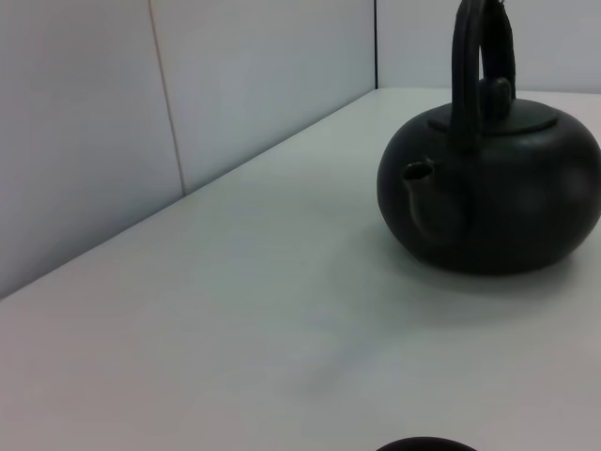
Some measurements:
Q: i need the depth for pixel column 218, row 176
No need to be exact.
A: About 57 cm.
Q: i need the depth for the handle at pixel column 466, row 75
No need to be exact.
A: About 29 cm.
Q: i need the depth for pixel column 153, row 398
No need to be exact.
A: About 28 cm.
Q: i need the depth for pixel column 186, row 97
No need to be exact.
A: About 51 cm.
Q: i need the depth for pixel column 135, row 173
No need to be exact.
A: About 48 cm.
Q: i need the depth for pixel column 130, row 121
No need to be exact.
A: About 46 cm.
